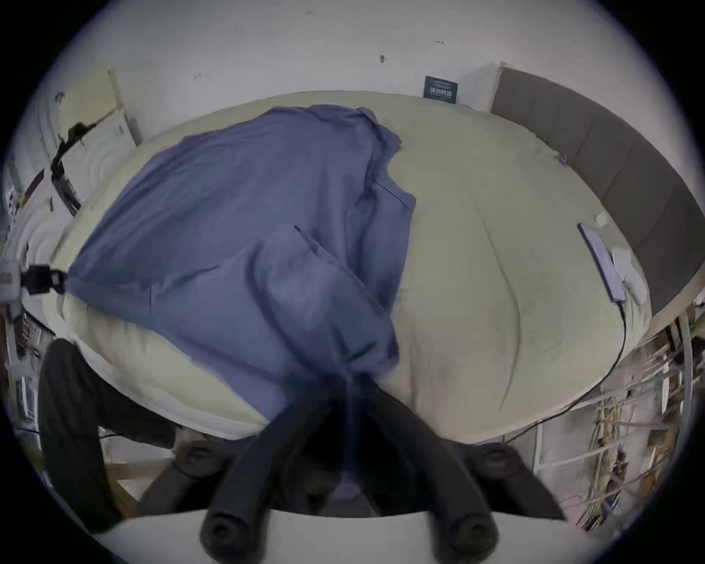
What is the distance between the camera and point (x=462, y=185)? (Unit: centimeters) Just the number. 22.0
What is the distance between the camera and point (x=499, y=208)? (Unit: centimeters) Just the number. 20.4
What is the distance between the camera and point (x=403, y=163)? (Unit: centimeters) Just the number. 23.7
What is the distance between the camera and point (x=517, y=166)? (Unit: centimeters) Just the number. 28.0
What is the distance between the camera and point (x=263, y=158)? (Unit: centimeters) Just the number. 22.2
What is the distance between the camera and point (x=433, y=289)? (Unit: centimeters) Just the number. 15.7
